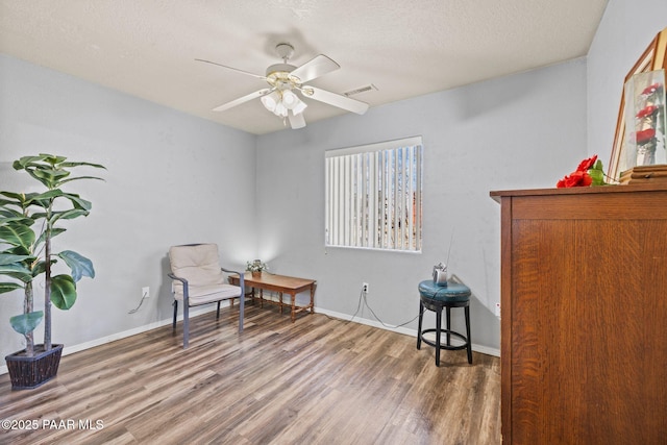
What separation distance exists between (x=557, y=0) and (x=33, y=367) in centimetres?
433

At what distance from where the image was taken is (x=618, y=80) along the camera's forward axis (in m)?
1.58

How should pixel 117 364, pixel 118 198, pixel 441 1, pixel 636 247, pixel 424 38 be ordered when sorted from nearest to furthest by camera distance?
pixel 636 247
pixel 441 1
pixel 424 38
pixel 117 364
pixel 118 198

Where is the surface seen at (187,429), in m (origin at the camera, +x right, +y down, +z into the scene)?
(-0.89, 1.26, 1.69)

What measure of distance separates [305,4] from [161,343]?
10.6ft

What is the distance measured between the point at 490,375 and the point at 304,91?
2.72m

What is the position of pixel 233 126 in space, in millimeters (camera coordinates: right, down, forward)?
(-1454, -1401, 4066)

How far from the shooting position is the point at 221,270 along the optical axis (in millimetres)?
3617

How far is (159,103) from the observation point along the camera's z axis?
3.27 meters

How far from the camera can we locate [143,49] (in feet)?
7.24

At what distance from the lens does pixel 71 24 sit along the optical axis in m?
1.93

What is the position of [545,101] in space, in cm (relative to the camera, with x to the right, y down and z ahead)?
(184, -105, 242)

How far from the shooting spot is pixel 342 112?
3486 millimetres

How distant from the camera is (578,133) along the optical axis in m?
2.29

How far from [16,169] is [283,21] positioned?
235 cm

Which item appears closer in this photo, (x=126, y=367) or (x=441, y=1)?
(x=441, y=1)

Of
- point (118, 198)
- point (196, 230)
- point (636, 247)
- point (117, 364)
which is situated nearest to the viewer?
point (636, 247)

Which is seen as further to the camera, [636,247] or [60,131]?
[60,131]

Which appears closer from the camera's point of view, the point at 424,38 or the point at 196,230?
the point at 424,38

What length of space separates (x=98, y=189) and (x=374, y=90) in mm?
2985

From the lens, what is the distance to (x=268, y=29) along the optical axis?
1.96m

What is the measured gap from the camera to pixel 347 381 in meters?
2.21

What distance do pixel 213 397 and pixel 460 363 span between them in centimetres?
205
